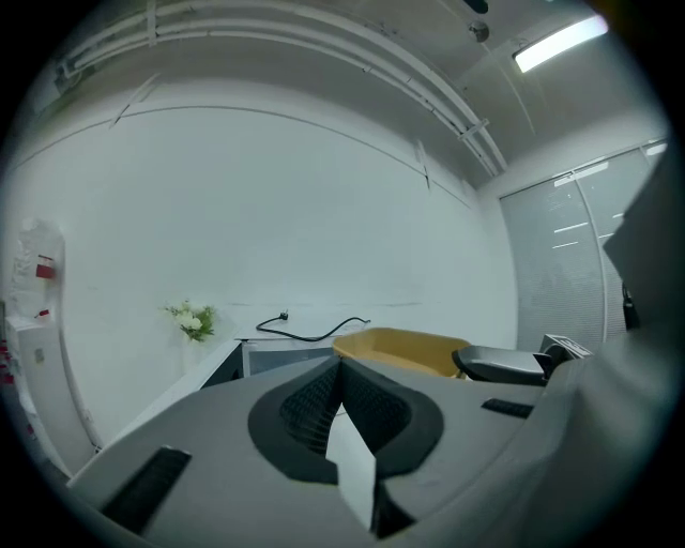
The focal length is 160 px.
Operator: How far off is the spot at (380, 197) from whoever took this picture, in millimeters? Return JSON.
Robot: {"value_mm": 1019}
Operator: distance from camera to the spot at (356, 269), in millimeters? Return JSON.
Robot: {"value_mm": 857}
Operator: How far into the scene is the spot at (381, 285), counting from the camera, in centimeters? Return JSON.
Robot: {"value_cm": 91.1}
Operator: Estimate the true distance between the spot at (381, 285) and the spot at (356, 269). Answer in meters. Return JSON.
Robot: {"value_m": 0.180}
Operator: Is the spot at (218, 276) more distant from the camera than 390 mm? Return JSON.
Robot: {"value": true}
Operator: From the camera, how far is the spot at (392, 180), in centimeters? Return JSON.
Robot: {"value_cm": 111.0}
